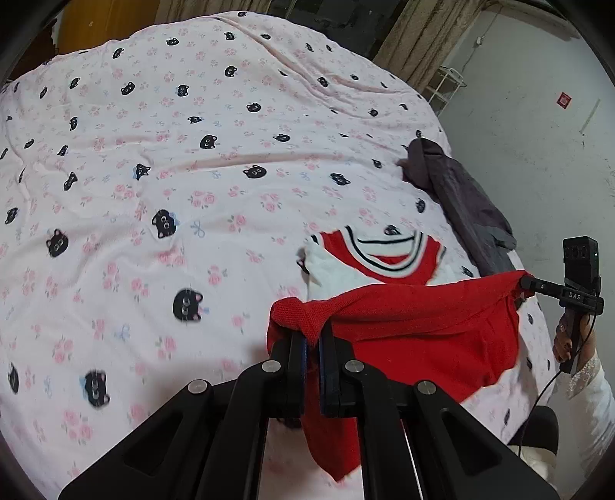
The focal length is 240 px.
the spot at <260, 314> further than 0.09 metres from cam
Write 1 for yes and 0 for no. 1
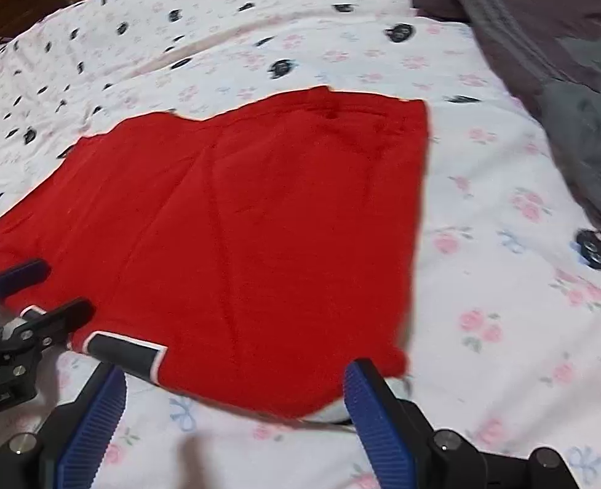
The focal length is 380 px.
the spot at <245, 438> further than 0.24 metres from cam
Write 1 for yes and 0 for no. 0
